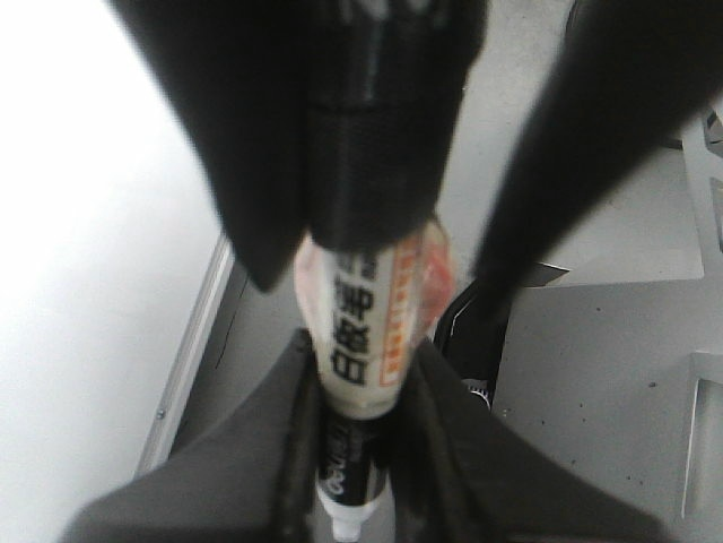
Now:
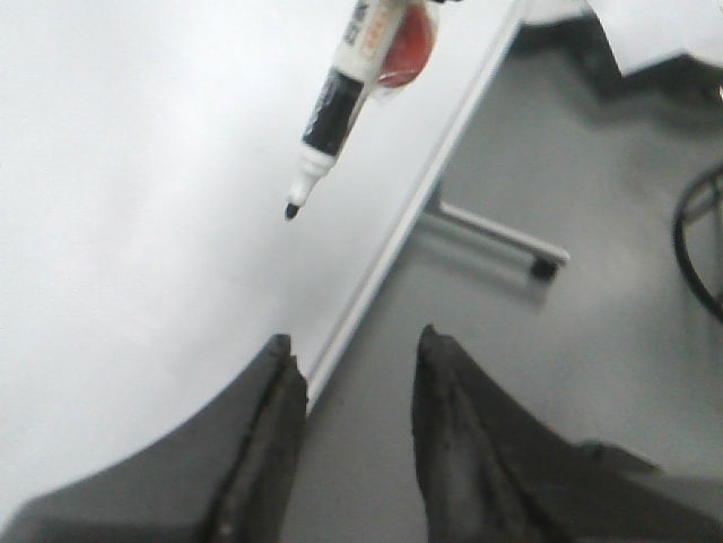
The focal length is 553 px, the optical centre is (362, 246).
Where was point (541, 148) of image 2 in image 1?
out of view
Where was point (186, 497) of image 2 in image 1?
on the gripper
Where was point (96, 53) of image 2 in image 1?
out of view
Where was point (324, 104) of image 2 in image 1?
moved
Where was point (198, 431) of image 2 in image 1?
on the gripper
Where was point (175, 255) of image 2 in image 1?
out of view
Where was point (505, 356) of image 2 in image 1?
hidden
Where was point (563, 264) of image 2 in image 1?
hidden
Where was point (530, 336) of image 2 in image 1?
hidden
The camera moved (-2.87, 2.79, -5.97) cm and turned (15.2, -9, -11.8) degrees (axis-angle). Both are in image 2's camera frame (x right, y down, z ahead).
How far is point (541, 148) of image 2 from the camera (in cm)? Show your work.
Match in image 1: out of view, so can't triangulate
Depth by eye: about 155.3 cm
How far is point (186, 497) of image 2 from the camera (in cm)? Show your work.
Match in image 1: it moves with the camera, so can't triangulate
Depth by eye: about 6.3 cm
